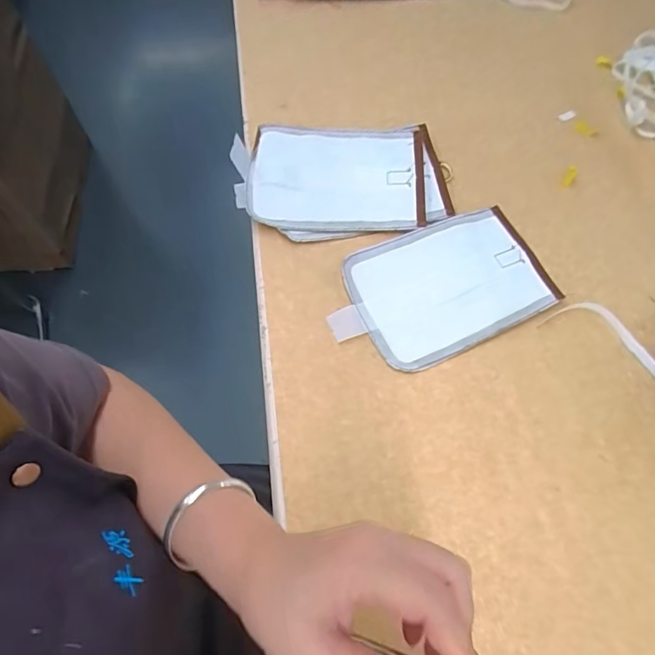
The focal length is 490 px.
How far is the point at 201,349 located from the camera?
1.767 metres

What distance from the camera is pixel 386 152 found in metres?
0.532

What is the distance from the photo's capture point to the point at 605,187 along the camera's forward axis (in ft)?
1.725

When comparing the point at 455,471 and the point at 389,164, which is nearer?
the point at 455,471

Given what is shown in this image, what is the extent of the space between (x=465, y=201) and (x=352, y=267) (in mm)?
148

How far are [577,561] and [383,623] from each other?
219mm

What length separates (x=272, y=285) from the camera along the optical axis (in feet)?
1.554

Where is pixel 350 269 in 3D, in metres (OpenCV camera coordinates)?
(0.022, -0.056, 0.482)

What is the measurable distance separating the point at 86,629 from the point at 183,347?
5.369ft

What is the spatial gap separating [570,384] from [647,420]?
68 millimetres

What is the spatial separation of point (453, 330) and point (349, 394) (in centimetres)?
11.5

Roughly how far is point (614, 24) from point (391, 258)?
1.477 ft

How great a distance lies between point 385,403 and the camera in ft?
1.402

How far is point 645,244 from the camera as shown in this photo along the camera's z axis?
1.645 feet

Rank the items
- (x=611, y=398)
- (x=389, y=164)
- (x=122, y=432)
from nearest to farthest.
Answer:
1. (x=122, y=432)
2. (x=611, y=398)
3. (x=389, y=164)

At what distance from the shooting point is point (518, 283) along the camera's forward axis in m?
0.475

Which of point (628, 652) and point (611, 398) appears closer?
point (628, 652)

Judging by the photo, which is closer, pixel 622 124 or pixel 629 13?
pixel 622 124

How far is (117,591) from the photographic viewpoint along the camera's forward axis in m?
0.225

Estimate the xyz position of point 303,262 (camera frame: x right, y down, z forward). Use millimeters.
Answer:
(-24, -62, 486)

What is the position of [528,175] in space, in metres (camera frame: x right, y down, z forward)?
(0.216, -0.162, 0.546)

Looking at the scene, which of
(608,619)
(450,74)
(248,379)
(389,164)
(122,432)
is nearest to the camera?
(122,432)

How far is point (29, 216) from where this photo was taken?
115.5 cm
